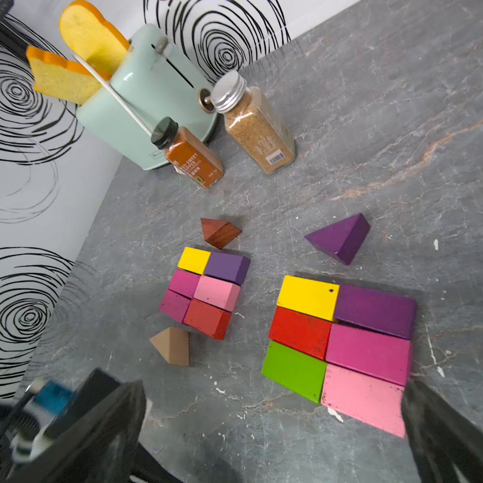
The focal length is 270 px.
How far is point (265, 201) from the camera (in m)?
0.36
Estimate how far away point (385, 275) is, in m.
0.23
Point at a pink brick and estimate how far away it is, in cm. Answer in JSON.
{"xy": [358, 395], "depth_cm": 19.8}
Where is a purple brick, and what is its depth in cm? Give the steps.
Position in the image: (376, 310)
Endpoints: (371, 329), (379, 292)
Size in the image = √((379 − 371)² + (329 − 292)²) = 38 px
Physical size ≈ 2.8 cm
Depth = focal length × physical size / size in the image = 270 × 2.8 / 38 = 19.9 cm
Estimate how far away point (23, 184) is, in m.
0.65
